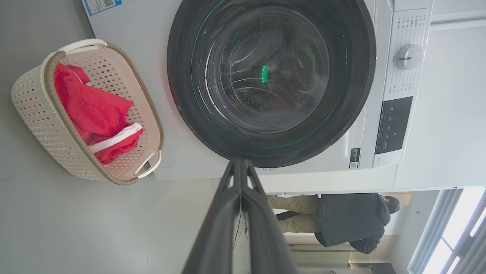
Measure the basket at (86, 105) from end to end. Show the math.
Physical size: about 25.0 cm
Endpoints: (53, 53), (135, 182)
Size in the image = sqrt((135 - 53)^2 + (182 - 53)^2) = 153 px
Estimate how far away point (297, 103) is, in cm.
47.6
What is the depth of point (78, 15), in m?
0.420
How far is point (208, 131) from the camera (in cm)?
47.6
